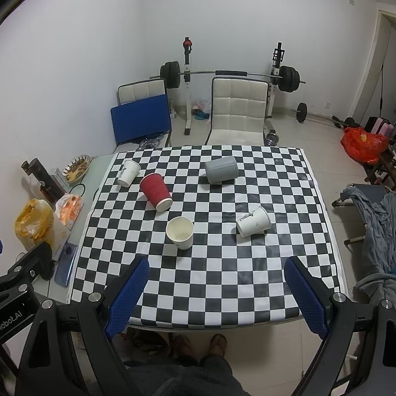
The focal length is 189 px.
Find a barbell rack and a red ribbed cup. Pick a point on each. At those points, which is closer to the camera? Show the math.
Barbell rack: at (229, 72), depth ~ 162.1 cm
Red ribbed cup: at (156, 192), depth ~ 58.1 cm
Comparison: 58.1 < 162.1
Closer: red ribbed cup
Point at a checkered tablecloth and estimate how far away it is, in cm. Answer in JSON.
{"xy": [218, 289], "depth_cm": 48.5}
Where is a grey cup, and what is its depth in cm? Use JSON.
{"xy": [221, 169], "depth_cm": 63.6}
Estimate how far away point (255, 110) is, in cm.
124.2
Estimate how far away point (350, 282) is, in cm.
111.7
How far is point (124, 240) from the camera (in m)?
0.558
